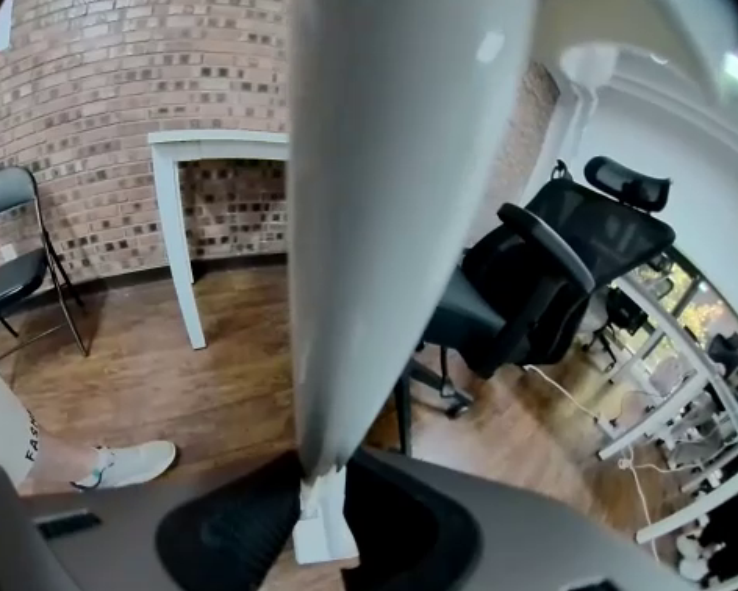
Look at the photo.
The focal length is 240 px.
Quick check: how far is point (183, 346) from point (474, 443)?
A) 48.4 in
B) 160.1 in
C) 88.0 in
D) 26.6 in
A) 48.4 in
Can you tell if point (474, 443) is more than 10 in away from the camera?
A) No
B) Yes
B) Yes
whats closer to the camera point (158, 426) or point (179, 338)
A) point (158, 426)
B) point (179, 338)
A) point (158, 426)
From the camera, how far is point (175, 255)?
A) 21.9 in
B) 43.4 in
A) 21.9 in
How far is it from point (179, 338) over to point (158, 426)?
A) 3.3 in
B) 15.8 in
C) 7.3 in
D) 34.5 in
B) 15.8 in
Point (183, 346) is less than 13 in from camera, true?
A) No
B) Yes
A) No
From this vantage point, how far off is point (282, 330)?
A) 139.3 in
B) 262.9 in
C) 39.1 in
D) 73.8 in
C) 39.1 in
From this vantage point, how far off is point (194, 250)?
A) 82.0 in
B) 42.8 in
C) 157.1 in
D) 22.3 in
B) 42.8 in
